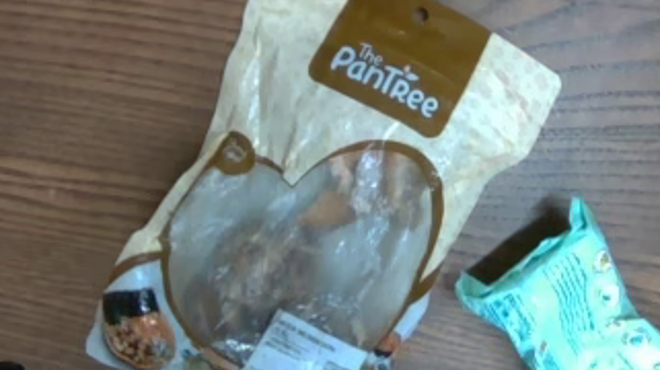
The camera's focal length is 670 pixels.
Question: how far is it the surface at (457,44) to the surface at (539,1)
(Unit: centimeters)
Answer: Looks like 5.2 centimetres.

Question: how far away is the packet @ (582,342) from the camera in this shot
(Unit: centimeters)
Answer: I'd estimate 30.6 centimetres.

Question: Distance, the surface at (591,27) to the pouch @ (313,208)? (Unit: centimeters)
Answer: It's about 16.6 centimetres.

